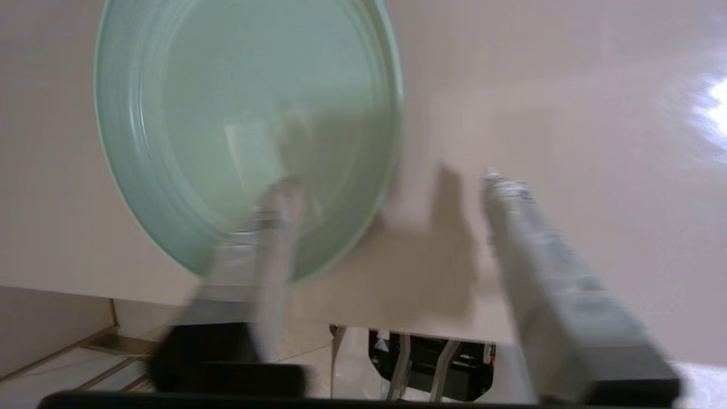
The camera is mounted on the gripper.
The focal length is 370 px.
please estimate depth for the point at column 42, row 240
11.2 in.
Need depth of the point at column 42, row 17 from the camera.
9.3 in.
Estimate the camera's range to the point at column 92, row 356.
62.6 in.
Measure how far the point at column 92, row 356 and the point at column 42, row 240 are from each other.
67.9 in.
